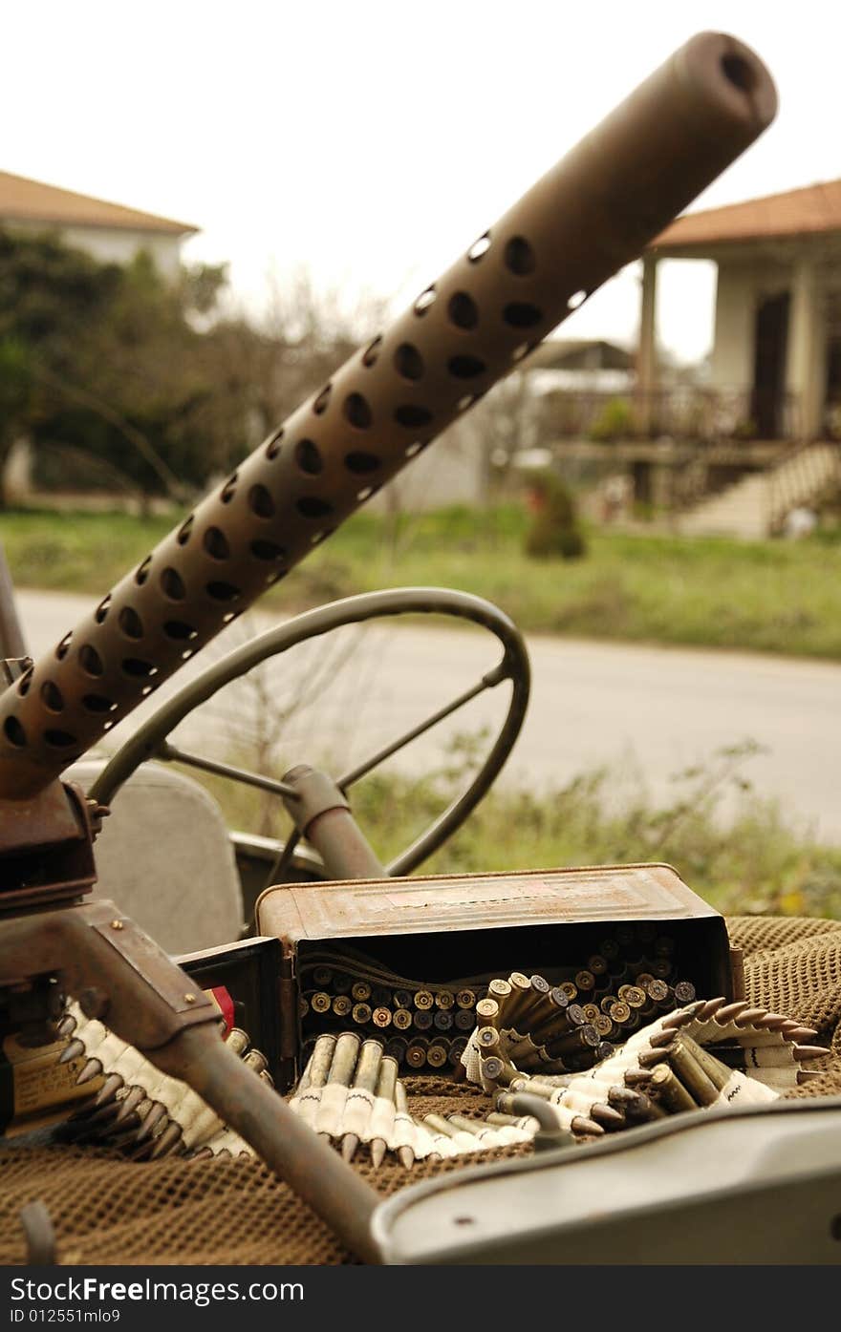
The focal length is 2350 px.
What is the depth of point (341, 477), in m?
1.46
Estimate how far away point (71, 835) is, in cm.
151.9
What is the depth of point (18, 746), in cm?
150.1
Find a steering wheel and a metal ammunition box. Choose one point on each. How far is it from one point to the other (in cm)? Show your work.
Steering wheel: at (316, 627), depth ≈ 172.1 cm
Metal ammunition box: at (485, 929), depth ≈ 161.7 cm
Gap in the image plane ≈ 24.2 cm
Depth gap = 172.1 - 161.7 = 10.4 cm
Distance = √(gap in the image plane² + depth gap²) = √(24.2² + 10.4²) = 26.3 cm
